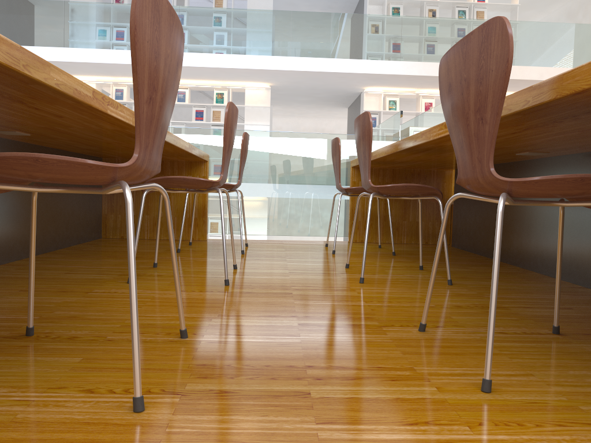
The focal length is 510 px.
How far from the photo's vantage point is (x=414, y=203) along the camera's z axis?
12.5 ft

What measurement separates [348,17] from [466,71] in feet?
26.0

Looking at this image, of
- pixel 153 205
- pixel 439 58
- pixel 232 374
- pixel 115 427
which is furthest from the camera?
pixel 439 58

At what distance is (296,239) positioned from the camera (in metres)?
13.8

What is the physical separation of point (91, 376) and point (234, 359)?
281 millimetres

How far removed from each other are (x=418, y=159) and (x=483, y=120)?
1807 millimetres

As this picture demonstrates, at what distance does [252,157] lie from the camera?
3.73 meters

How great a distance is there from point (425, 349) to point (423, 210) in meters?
2.73

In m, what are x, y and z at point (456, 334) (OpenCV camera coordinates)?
(0.42, 0.29, 1.32)

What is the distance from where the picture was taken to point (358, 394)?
905mm

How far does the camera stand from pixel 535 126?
1412 mm

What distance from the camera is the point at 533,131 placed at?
153 centimetres

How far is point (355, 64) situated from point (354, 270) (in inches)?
259

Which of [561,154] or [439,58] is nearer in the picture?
[561,154]

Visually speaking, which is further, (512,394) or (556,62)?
(556,62)

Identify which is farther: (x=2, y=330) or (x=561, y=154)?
(x=561, y=154)

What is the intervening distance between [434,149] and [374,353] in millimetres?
1267

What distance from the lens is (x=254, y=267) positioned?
238 centimetres

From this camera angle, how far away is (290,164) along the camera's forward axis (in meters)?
3.77

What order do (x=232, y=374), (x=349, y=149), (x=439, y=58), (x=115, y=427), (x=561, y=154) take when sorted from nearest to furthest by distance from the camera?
(x=115, y=427), (x=232, y=374), (x=561, y=154), (x=349, y=149), (x=439, y=58)

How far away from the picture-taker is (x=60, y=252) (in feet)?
8.99

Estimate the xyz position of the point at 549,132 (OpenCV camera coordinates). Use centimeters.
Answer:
(77, -27, 155)

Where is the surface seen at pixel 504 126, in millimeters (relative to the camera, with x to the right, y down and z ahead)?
(583, -267, 1429)
